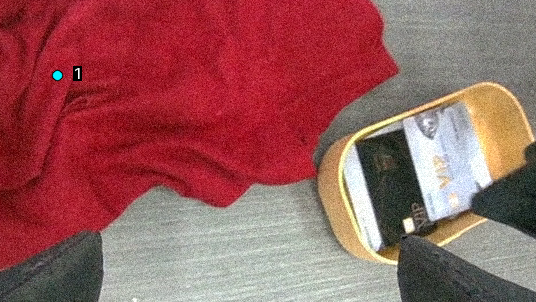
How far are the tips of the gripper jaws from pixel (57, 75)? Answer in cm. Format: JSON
{"answer_cm": 21.0}
